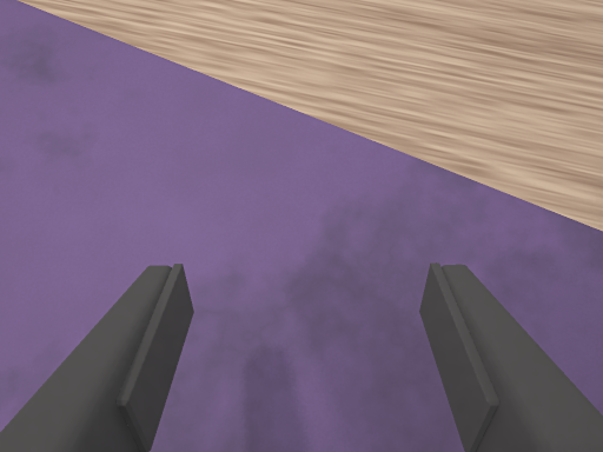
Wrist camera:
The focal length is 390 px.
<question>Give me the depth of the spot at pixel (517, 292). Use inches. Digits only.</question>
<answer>4.6</answer>
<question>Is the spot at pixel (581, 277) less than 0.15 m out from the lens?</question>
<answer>yes</answer>
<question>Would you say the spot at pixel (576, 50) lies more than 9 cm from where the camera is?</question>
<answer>yes</answer>
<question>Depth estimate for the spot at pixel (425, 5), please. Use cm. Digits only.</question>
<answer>15.3</answer>
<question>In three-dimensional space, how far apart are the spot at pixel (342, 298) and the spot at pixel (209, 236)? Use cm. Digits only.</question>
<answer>4.7</answer>
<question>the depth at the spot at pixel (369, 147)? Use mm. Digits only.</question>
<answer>134</answer>
